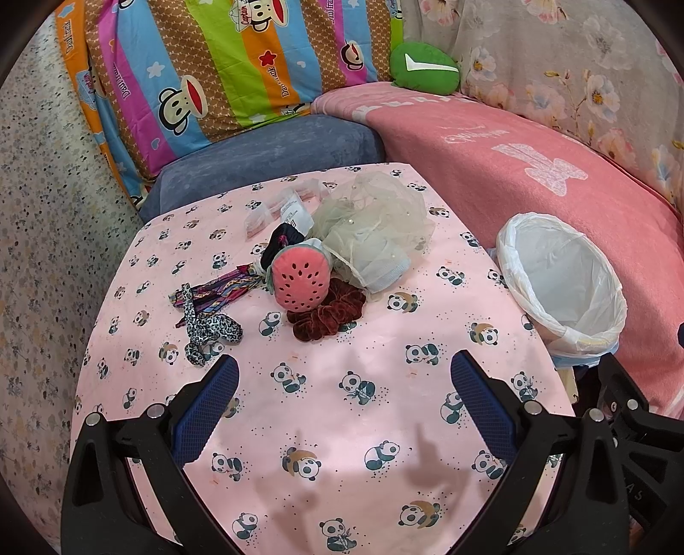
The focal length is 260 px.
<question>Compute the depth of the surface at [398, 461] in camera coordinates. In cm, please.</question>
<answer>In camera coordinates, the surface at [398, 461] has a depth of 18.6 centimeters.</answer>
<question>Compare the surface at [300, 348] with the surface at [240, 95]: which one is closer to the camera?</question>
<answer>When the surface at [300, 348] and the surface at [240, 95] are compared by distance to the camera, the closer is the surface at [300, 348].</answer>
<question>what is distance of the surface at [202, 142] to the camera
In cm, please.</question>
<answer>Judging by eye, the surface at [202, 142] is 81.0 centimeters from the camera.</answer>
